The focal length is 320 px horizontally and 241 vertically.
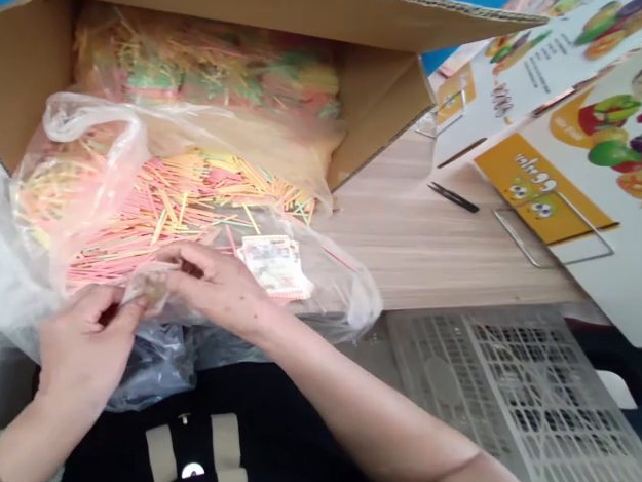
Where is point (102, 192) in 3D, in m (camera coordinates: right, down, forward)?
(-0.200, -0.056, 0.253)

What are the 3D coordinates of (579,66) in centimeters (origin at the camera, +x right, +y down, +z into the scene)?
(34.6, -32.4, 51.1)

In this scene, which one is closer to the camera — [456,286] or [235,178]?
[235,178]

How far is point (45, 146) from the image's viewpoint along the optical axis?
0.911 feet

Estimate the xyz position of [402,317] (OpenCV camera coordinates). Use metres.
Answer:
(0.239, 0.315, 1.218)

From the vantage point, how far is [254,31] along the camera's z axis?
0.395 meters

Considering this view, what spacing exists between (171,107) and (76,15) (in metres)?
0.204

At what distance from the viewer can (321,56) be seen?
47.2 centimetres

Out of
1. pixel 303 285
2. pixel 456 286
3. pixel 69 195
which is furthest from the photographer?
pixel 456 286

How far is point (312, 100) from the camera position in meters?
0.491

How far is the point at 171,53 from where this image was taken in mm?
322

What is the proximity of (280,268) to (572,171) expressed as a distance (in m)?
0.561

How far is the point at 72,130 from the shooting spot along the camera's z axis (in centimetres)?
22.9

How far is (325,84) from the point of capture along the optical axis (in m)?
0.492

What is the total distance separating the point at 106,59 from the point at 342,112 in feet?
1.131

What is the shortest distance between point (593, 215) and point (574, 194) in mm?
52

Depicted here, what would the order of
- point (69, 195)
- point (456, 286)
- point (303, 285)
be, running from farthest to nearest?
point (456, 286) > point (303, 285) > point (69, 195)

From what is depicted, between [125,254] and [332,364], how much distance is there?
25.2 cm

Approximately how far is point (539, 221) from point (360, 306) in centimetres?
46.1

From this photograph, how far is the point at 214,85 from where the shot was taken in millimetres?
367

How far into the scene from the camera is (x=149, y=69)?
315mm
